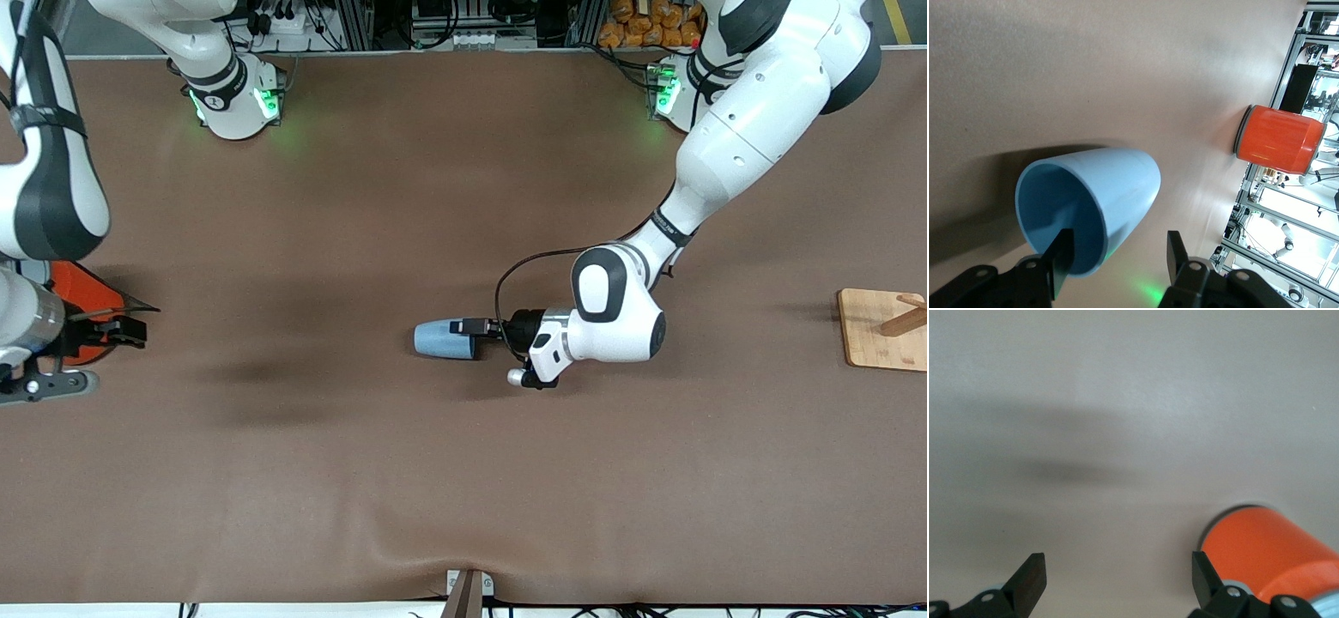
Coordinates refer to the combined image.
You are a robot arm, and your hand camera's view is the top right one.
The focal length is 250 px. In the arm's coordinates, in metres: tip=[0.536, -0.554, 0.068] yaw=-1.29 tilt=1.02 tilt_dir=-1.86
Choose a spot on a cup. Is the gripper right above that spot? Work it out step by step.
Cup: at (1115, 182)
Where the gripper would land: (1064, 215)
Offset right in the image ≈ 0.013 m
Offset up in the image ≈ 0.043 m
Image right, in the arm's axes = (cos(yaw), sin(yaw)) = (cos(-1.29), sin(-1.29)) = (0.277, -0.961)
Image up, in the arm's axes = (-sin(yaw), cos(yaw)) = (0.961, 0.277)
Move = offset right · image right + offset up · image up = 0.013 · (0.277, -0.961) + 0.043 · (0.961, 0.277) = (0.045, -0.001) m
Goal = tip + move = (0.536, -0.554) + (0.045, -0.001) = (0.581, -0.555) m
Length of the move = √(0.045² + (-0.001)²) = 0.045 m
Lined up (within 0.02 m)? 0.045 ≥ 0.02, so no
